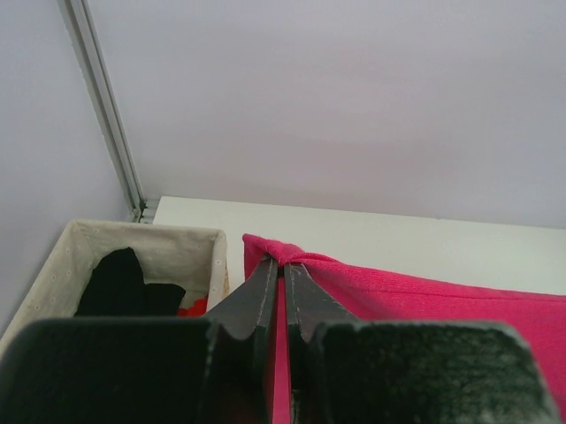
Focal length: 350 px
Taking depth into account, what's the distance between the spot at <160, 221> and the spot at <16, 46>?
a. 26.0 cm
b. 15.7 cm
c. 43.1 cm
c.
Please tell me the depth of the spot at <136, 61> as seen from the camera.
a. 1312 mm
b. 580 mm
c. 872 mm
b.
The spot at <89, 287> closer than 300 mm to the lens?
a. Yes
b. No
b.
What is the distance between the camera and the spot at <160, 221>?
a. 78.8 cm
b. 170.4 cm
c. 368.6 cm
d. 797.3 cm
a.
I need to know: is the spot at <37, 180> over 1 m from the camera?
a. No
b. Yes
a.
